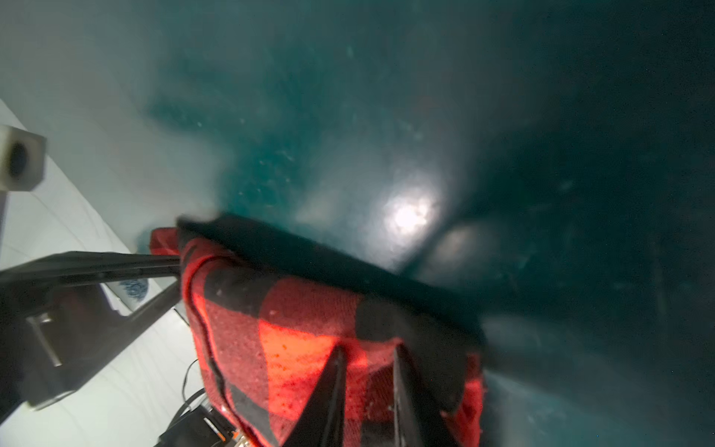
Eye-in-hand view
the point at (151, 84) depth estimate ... 10.2 cm
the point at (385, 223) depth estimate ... 7.1 cm
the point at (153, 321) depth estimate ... 16.5 cm
